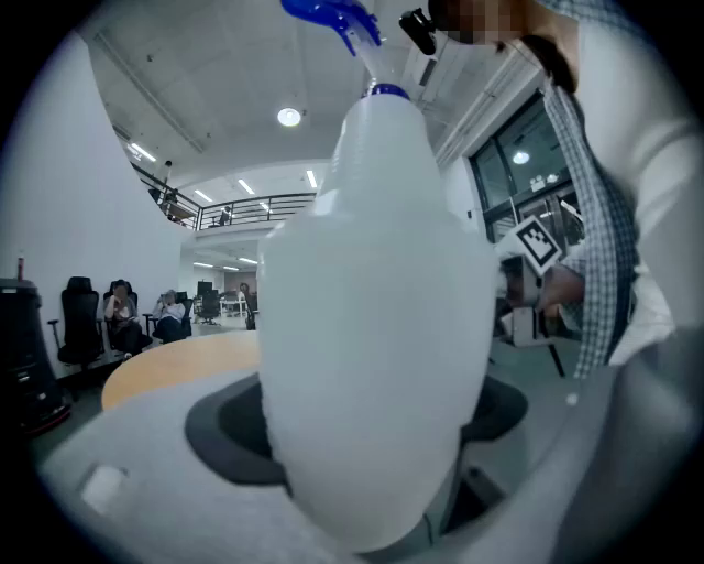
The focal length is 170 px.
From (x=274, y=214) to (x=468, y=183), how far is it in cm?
443.1

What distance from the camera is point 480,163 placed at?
2628 millimetres

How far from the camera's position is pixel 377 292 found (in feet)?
0.165

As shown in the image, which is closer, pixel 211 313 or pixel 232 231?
pixel 232 231

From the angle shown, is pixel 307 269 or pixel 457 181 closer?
pixel 307 269

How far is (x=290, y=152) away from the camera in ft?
10.647

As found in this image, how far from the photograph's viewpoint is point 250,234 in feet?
10.569

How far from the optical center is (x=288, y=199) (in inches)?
147.40

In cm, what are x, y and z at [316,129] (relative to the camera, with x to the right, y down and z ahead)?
(-91.5, -362.8, 309.7)

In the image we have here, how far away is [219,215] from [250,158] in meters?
1.677

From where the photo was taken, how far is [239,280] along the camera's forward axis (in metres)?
5.376

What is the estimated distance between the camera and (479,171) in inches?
105.32

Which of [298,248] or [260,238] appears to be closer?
[298,248]

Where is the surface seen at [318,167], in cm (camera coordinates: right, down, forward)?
(-103.2, -323.7, 416.0)

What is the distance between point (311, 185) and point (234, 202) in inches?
100.16

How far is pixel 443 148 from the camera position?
9.368ft

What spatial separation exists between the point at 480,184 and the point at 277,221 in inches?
169.04

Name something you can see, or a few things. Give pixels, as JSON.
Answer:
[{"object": "spray bottle", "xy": [374, 332]}]
